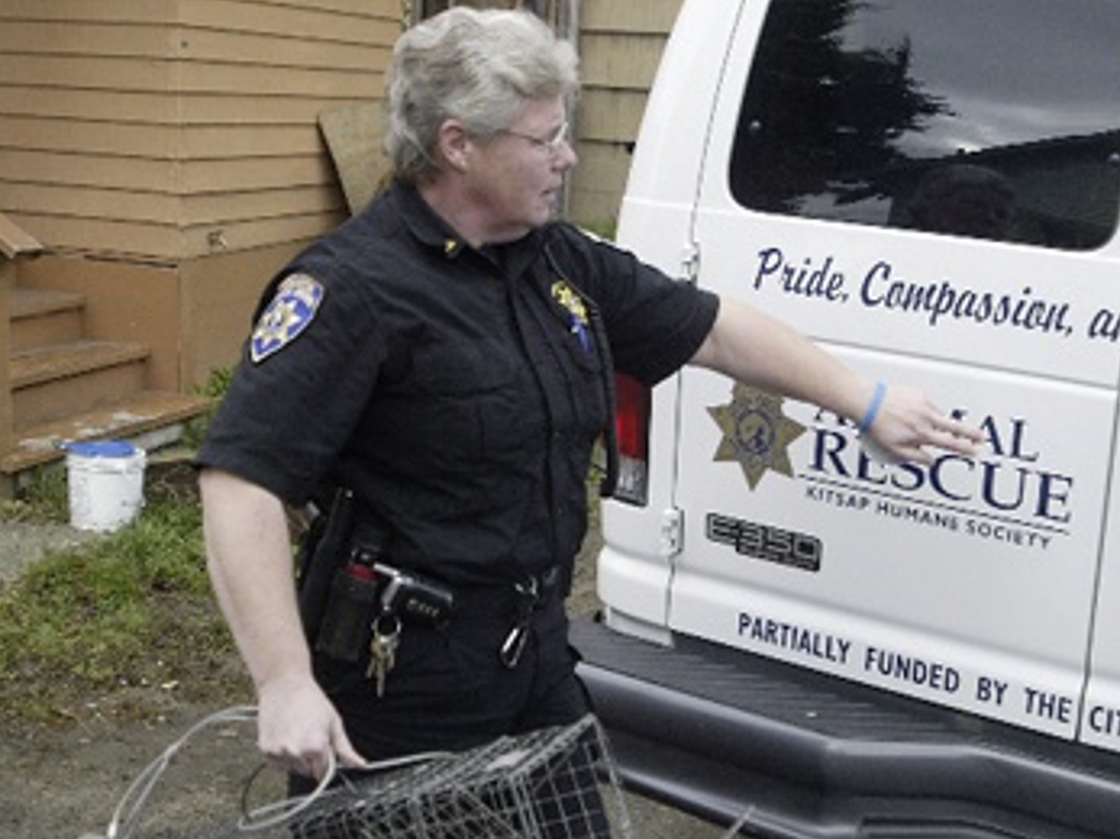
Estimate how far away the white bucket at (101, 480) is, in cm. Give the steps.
Endpoints: (104, 439), (104, 534)
Actual size ≈ 33.3 cm
Size in the image = 534 - 439 = 95 px
Focal length ≈ 1790 px
Depth = focal length × actual size / size in the image = 1790 × 33.3 / 95 = 627.4 cm
